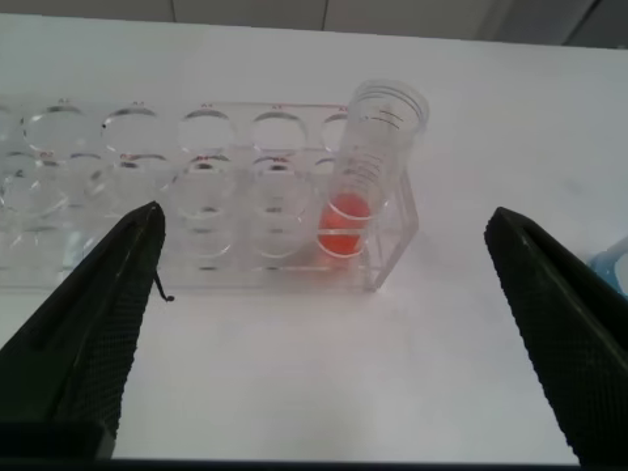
Is the surface at column 555, row 357 further away from the camera than the surface at column 308, row 195? Write 1 for yes and 0 for no.
Answer: 0
How big is the depth gap between the surface at column 240, row 317 and the surface at column 45, row 322? Measure in centimeters. No need to be exact.
Answer: 16cm
Looking at this photo, what's the depth of the surface at column 520, row 109? Measure in centimeters. No need to be exact.
Answer: 35cm
What distance separates the surface at column 380, row 366 from the camera? Measure in centimeters. No need to be exact.
Answer: 23cm
